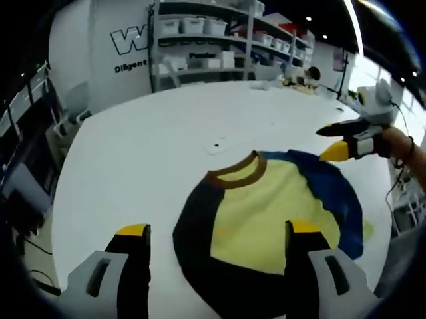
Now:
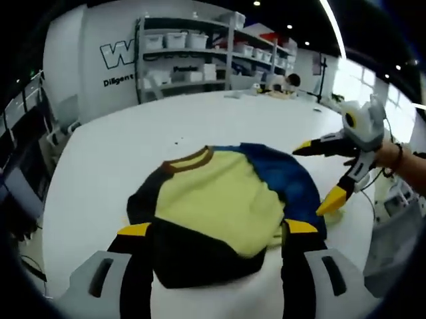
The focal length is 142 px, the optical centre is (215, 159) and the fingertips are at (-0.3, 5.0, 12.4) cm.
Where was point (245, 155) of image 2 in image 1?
[296, 165]
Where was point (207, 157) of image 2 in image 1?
[260, 168]
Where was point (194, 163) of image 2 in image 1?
[246, 175]
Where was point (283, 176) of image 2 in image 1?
[334, 192]
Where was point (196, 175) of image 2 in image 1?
[257, 193]
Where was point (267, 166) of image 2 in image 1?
[319, 180]
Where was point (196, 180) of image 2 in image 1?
[258, 199]
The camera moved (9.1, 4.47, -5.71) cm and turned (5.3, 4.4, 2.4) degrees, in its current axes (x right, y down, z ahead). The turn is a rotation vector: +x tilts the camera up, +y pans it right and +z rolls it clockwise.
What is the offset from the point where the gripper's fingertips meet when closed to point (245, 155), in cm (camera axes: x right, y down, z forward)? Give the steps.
In image 1: (296, 165)
Lens distortion: too large to triangulate
Depth ~ 35.2 cm
Right of the camera = (x - centre x) * depth / focal length = (245 - 215) * 35.2 / 142 = 7.4 cm
Down from the camera = (y - centre y) * depth / focal length = (155 - 159) * 35.2 / 142 = -1.0 cm
From the fingertips = (right, down, depth) - fingertips = (7.4, -1.0, 35.2) - (-0.3, 5.0, 12.4) = (7.7, -6.0, 22.8) cm
If I closed now, would that point be between the fingertips? no
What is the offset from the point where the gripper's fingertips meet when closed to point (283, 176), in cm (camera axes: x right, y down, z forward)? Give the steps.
In image 1: (334, 192)
Lens distortion: too large to triangulate
Depth ~ 28.9 cm
Right of the camera ~ 15.0 cm
Down from the camera ~ 3.8 cm
From the fingertips = (right, down, depth) - fingertips = (15.0, 3.8, 28.9) - (-0.3, 5.0, 12.4) = (15.3, -1.2, 16.5) cm
If I closed now, would that point be between the fingertips? no
